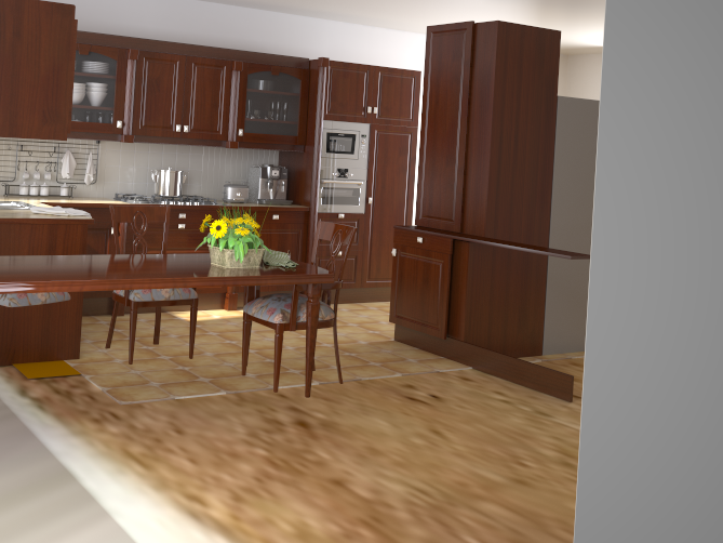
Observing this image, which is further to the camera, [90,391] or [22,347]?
[22,347]

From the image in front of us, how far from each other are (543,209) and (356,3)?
89.5 inches

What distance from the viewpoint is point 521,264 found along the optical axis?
633 cm

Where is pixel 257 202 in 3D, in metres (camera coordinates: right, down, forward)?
(-0.85, -0.56, 7.81)

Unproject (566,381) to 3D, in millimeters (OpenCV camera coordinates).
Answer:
(1135, 598, 5384)

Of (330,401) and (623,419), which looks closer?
(623,419)

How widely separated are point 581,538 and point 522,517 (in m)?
2.14

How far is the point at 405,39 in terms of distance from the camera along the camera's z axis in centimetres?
880

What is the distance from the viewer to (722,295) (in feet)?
5.70

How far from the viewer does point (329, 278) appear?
4.26 m

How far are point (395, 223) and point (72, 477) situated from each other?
4.85 metres

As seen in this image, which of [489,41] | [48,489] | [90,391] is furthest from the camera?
[489,41]

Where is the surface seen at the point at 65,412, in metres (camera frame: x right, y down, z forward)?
(-1.39, 0.65, 4.65)

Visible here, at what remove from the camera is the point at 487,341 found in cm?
625

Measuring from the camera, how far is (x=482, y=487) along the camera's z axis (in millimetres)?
3974

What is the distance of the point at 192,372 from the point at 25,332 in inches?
37.8

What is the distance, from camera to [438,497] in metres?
3.84

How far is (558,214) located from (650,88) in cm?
497

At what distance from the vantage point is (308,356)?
4.32 m

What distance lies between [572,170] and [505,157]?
0.62 m

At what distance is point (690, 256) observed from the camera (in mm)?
1674

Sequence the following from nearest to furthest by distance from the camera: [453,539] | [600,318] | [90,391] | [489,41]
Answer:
[600,318] → [453,539] → [90,391] → [489,41]

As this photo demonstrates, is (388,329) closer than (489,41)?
No
